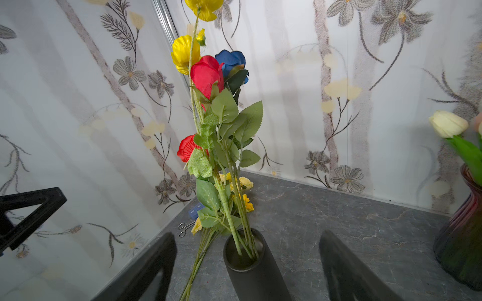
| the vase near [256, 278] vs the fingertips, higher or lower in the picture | lower |
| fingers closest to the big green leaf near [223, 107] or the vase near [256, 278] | big green leaf |
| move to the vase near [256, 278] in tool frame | right by 17 mm, down by 192 mm, forward by 83 mm |
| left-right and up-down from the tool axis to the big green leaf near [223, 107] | left by 28 mm, up by 33 mm |
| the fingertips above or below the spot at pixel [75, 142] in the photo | below |
